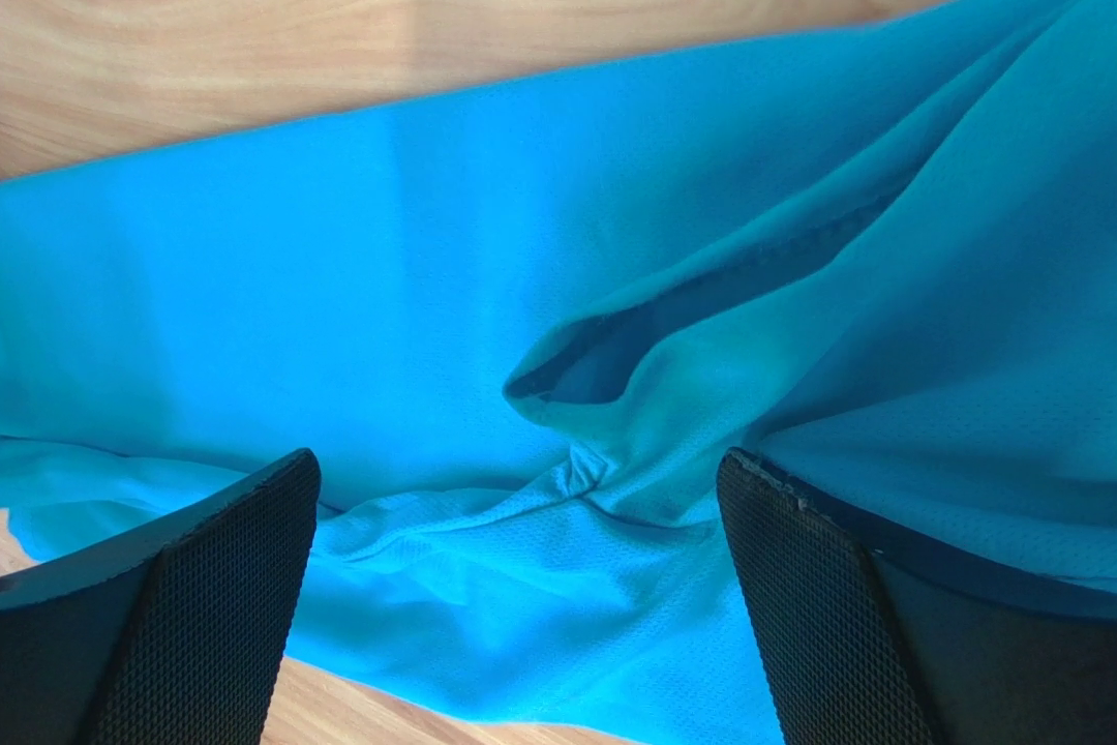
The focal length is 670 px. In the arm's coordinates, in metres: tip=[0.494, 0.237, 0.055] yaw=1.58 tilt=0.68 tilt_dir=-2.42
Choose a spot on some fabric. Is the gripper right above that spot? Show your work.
Fabric: pixel (811, 246)
Spot straight below the gripper: (552, 419)
Error right in the image ≈ 0.051 m
Error up in the image ≈ 0.045 m
Image right, in the arm's axes = (cos(yaw), sin(yaw)) = (cos(1.58), sin(1.58)) = (-0.009, 1.000)
Image up, in the arm's axes = (-sin(yaw), cos(yaw)) = (-1.000, -0.009)
Move = error right × image right + error up × image up = 0.051 × (-0.009, 1.000) + 0.045 × (-1.000, -0.009) = (-0.045, 0.051) m
Target = tip + move = (0.494, 0.237) + (-0.045, 0.051) = (0.449, 0.288) m
Distance to move = √((-0.045)² + 0.051²) = 0.068 m
Lined up (within 0.02 m)? 0.068 ≥ 0.02, so no
